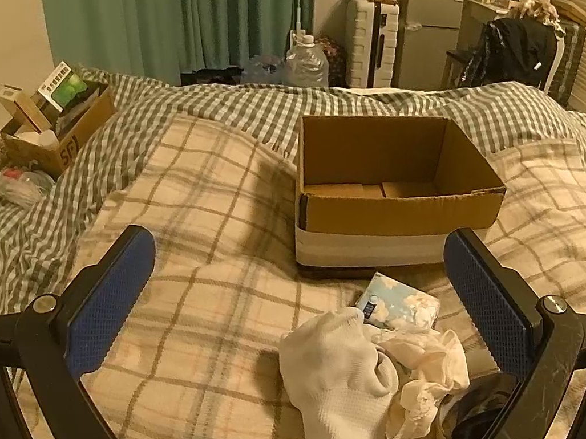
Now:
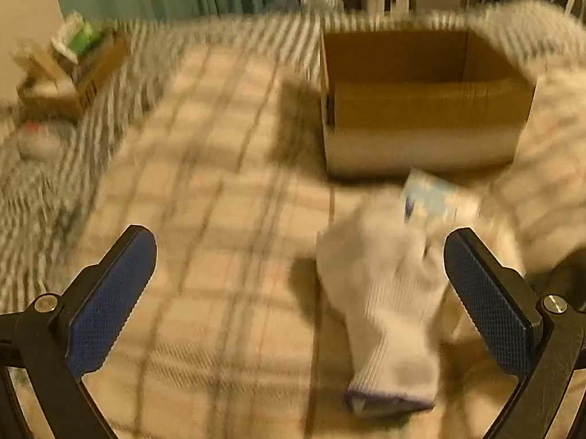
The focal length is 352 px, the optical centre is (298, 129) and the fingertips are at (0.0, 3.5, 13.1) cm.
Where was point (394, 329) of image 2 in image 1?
[343, 431]
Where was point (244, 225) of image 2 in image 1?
[214, 317]
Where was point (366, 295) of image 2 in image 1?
[320, 401]
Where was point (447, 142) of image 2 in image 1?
[413, 244]
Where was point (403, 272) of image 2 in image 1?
[355, 383]
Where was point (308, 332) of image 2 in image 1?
[268, 422]
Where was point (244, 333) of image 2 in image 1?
[211, 420]
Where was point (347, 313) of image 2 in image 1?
[303, 412]
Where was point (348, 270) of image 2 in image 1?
[305, 377]
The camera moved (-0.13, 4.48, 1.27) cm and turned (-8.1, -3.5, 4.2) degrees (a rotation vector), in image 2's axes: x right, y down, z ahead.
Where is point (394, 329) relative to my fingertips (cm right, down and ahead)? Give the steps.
Same point in image 1: (343, 431)
Lens distortion: too large to triangulate
Estimated depth: about 14.6 cm
Right of the camera: about 4.6 cm
Down from the camera: about 9.7 cm
From the fingertips = (right, down, depth) - fingertips = (4.6, 9.7, 14.6) - (0.0, 3.5, 13.1) = (4.6, 6.2, 1.5) cm
Would the fingertips close on that exact spot? no
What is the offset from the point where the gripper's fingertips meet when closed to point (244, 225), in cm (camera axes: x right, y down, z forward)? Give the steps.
Same point in image 1: (214, 317)
Lens distortion: too large to triangulate
Estimated depth: about 25.2 cm
Right of the camera: about -4.0 cm
Down from the camera: about 7.1 cm
From the fingertips = (right, down, depth) - fingertips = (-4.0, 7.1, 25.2) - (0.0, 3.5, 13.1) = (-4.0, 3.6, 12.1) cm
Would the fingertips close on that exact spot? no
